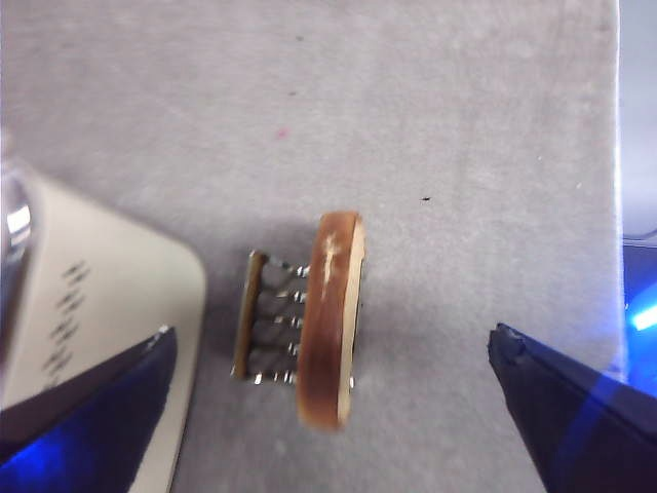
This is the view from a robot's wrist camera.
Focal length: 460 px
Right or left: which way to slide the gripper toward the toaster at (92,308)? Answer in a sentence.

In the photo, the toaster at (92,308) is found to the left of the gripper.

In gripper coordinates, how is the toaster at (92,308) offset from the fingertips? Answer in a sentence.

In the gripper's own frame, the offset from the fingertips to the toaster at (92,308) is 4.8 inches to the left, 1.6 inches down and 3.7 inches forward.

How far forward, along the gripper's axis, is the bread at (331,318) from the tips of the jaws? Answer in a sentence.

The gripper's remaining advance to be level with the bread at (331,318) is 2.4 inches.

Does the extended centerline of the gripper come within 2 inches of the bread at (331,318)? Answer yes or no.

yes

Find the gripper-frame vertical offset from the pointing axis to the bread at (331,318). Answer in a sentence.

For the arm to point straight at the bread at (331,318), its up/down shift in the gripper's frame is 1.0 inches down.

